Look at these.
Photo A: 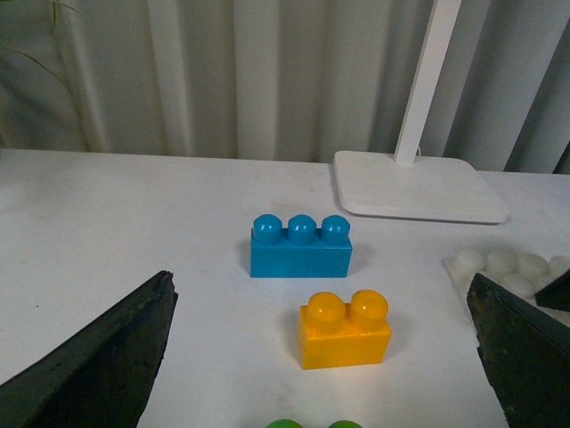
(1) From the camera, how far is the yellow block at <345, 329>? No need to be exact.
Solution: ~25 centimetres
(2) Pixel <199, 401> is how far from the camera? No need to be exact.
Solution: ~25 centimetres
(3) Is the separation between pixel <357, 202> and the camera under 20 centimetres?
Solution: no
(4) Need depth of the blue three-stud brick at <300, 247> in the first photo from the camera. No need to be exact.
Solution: ~33 centimetres
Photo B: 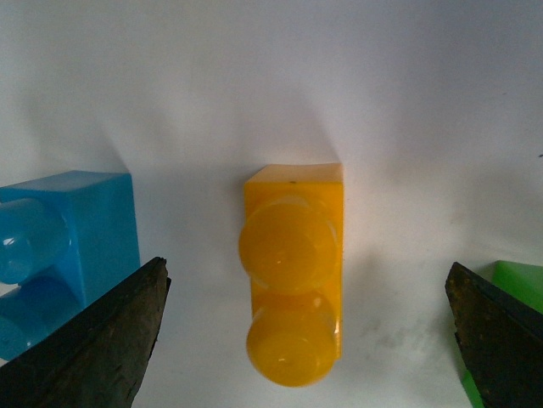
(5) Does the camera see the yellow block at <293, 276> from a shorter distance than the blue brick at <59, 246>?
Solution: yes
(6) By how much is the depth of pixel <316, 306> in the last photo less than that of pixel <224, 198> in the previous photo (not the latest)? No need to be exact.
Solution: 37 centimetres
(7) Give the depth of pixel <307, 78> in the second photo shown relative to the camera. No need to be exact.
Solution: ~13 centimetres
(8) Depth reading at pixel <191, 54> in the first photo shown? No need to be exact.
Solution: ~54 centimetres
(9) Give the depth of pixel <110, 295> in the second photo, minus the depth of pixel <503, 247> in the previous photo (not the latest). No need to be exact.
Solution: -34 centimetres
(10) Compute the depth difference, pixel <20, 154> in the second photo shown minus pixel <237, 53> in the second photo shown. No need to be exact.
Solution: ~4 centimetres
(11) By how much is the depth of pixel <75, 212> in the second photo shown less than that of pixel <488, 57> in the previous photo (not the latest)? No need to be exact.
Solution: 44 centimetres
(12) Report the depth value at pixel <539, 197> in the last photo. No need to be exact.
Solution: ~13 centimetres
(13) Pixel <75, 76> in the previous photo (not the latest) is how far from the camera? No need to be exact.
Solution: ~56 centimetres
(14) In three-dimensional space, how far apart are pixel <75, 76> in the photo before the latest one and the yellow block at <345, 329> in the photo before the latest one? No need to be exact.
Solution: ~57 centimetres
